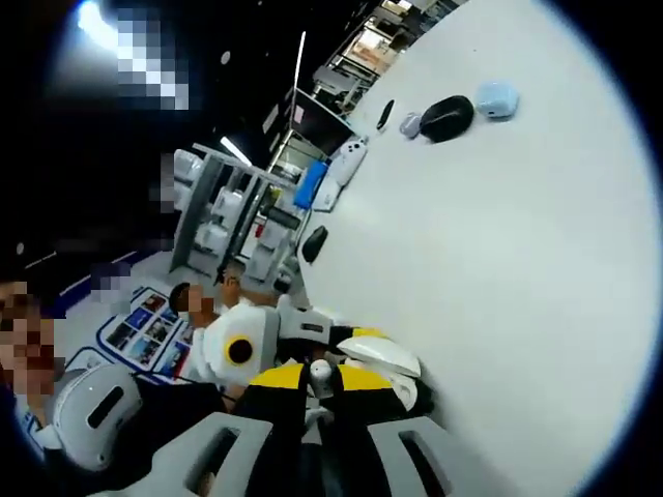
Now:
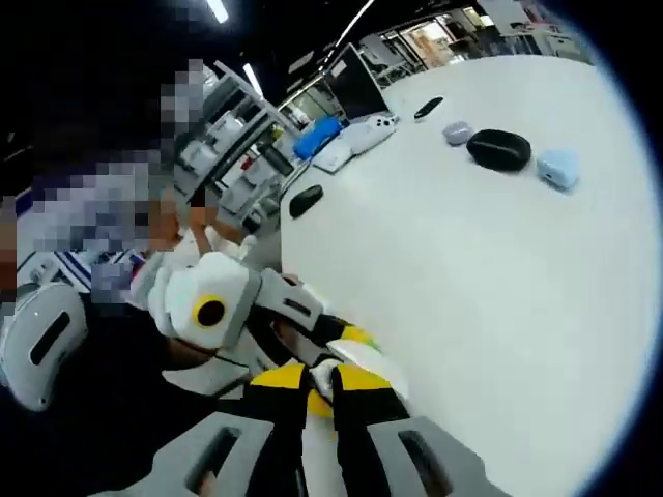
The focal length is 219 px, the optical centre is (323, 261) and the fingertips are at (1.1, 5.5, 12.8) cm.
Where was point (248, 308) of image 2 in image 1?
[274, 341]
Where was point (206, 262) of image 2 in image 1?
[230, 312]
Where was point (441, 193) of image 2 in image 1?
[415, 184]
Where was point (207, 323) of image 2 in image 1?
[240, 360]
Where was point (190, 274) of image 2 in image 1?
[218, 325]
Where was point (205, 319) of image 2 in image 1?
[237, 357]
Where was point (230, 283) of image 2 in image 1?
[250, 322]
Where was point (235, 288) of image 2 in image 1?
[256, 325]
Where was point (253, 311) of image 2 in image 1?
[280, 344]
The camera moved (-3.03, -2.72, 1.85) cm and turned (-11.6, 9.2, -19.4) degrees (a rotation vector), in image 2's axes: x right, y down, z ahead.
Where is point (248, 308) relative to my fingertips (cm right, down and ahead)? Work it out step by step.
Same point in image 1: (274, 341)
Lens distortion: small
Without the rotation = (274, 341) rotated by (11.6, -9.2, 19.4) degrees = (222, 271)
Disparity in y = 271 - 308 = -37 px
Pixels from centre = 271 - 261 = 10 px
Depth = (focal length * move down - pixels from centre * move ahead) / disparity = (219 * (-2.72) - 10 * 1.85) / (-37) = (-595.68 - 18.5) / (-37) = -614.18 / (-37) = 16.6 cm
Right of the camera ≈ -6.0 cm
Down from the camera ≈ 3.7 cm
From the fingertips = (right, down, depth) - fingertips = (-6.0, 3.7, 16.6) - (1.1, 5.5, 12.8) = (-7.1, -1.8, 3.8) cm
Between the fingers? no
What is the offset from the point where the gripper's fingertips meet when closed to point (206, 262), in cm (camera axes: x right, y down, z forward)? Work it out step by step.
Same point in image 1: (230, 312)
Lens distortion: small
Without the rotation = (230, 312) rotated by (11.6, -9.2, 19.4) degrees = (182, 228)
Disparity in y = 228 - 262 = -34 px
Pixels from centre = 228 - 261 = -33 px
Depth = (focal length * move down - pixels from centre * move ahead) / disparity = (219 * (-2.72) - (-33) * 1.85) / (-34) = (-595.68 - (-61.05)) / (-34) = -534.63 / (-34) = 15.7 cm
Right of the camera ≈ -9.3 cm
Down from the camera ≈ 0.1 cm
From the fingertips = (right, down, depth) - fingertips = (-9.3, 0.1, 15.7) - (1.1, 5.5, 12.8) = (-10.4, -5.4, 2.9) cm
Between the fingers? no
